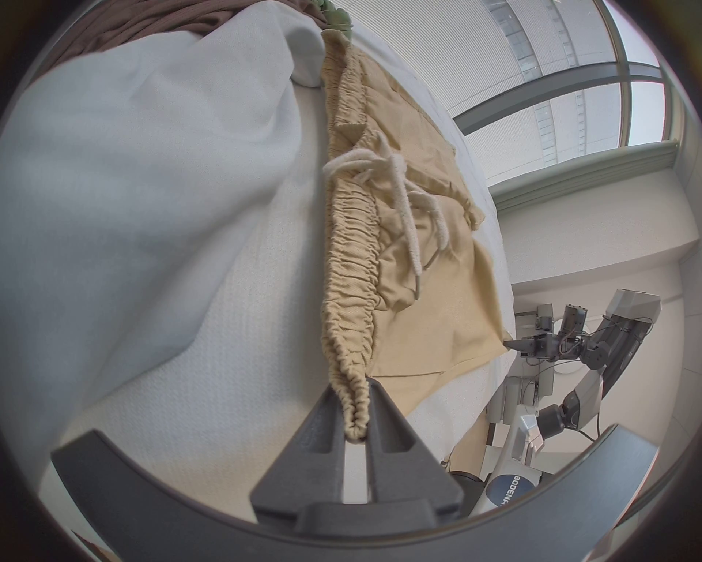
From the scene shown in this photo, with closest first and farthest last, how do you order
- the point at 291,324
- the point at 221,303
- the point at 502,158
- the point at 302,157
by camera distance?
the point at 221,303 → the point at 291,324 → the point at 302,157 → the point at 502,158

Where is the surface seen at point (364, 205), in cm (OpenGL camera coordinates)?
(0.9, 4.6, -11.1)

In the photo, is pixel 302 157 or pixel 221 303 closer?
pixel 221 303

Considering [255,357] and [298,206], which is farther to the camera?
[298,206]

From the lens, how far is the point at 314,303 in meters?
0.109

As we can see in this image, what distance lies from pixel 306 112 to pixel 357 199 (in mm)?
107

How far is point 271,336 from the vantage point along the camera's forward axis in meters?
0.089

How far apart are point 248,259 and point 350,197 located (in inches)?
2.75

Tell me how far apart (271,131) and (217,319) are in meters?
0.100

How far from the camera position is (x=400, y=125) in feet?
0.635

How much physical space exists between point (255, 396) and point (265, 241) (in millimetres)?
79

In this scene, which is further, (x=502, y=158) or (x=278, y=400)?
(x=502, y=158)

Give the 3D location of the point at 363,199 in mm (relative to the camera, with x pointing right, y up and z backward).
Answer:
(8, 50, -112)

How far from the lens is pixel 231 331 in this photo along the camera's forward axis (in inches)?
3.03

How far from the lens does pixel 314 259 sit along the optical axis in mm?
115

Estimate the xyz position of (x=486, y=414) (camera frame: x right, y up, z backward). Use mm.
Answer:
(1574, -1546, -1611)

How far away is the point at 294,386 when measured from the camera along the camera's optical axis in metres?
0.091

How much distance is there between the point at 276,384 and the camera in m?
0.085

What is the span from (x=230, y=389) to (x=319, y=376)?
4.8 cm

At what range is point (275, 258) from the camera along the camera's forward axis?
0.098m

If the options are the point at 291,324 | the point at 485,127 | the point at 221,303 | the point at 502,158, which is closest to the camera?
the point at 221,303

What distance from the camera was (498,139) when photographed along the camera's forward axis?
977 mm

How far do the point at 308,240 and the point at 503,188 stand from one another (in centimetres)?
201.0
